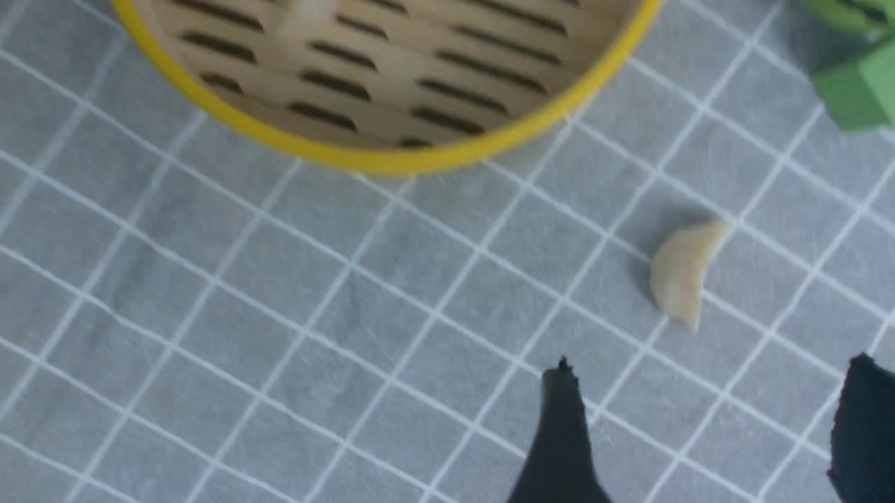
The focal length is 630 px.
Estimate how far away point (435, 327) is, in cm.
30.5
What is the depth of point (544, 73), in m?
0.27
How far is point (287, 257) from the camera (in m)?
0.30
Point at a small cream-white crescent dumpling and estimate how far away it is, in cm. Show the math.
Location: (682, 259)
Opposite edges: (668, 315), (695, 225)
Apparent span = √((695 − 668)² + (315 − 225)²) = 94 px
Actual span ≈ 4.5 cm
Distance from the camera = focal length × actual span / apparent span = 630 × 4.5 / 94 = 30.2 cm
